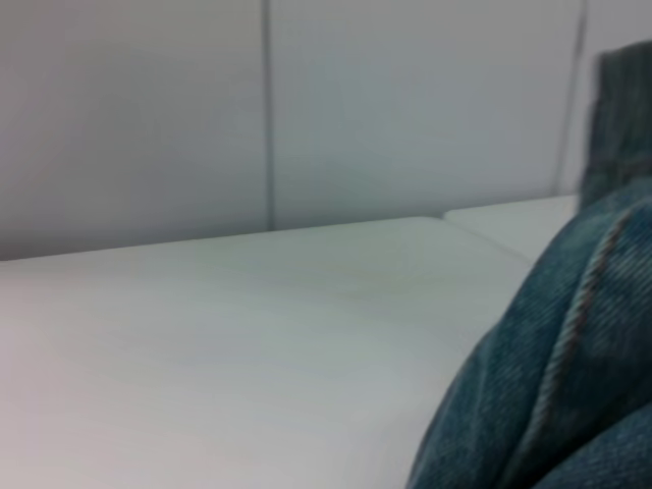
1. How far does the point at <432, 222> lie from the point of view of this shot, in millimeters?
645mm
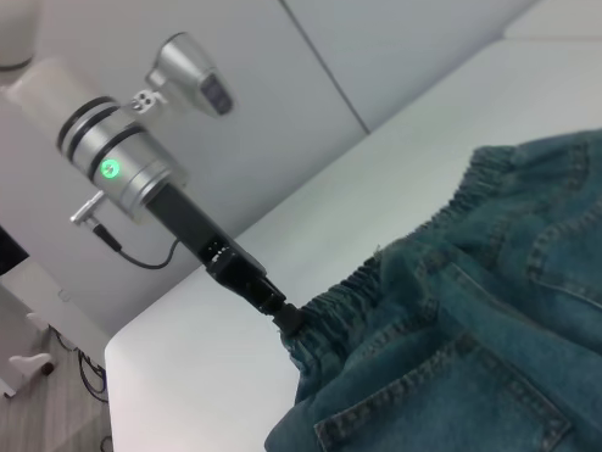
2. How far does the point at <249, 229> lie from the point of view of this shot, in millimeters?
836mm
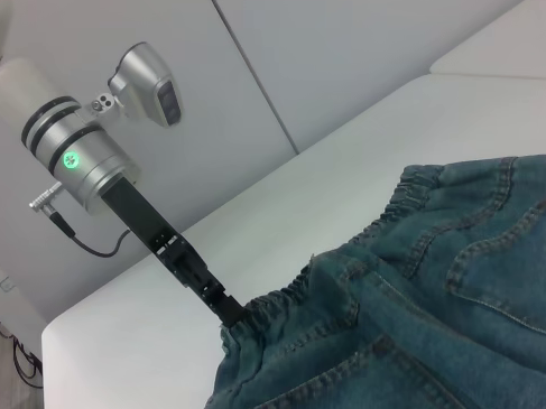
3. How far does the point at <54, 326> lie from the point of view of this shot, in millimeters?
780mm
